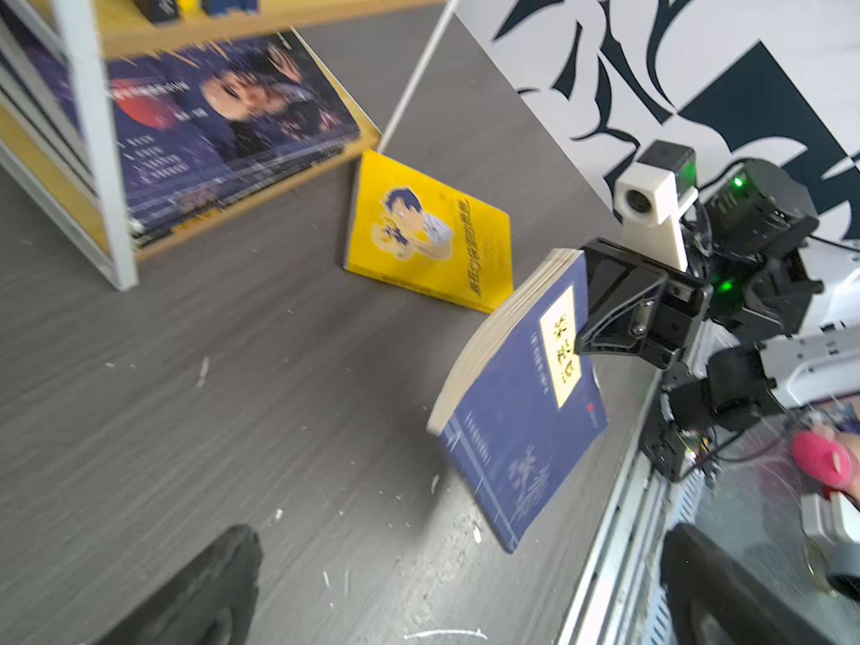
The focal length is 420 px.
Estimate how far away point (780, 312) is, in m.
0.368
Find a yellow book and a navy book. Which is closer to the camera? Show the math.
Yellow book: at (428, 242), depth ≈ 48.0 cm
Navy book: at (516, 422), depth ≈ 26.0 cm
Depths: 26.0 < 48.0
Closer to the camera: navy book
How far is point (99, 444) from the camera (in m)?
0.277
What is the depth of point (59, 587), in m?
0.243
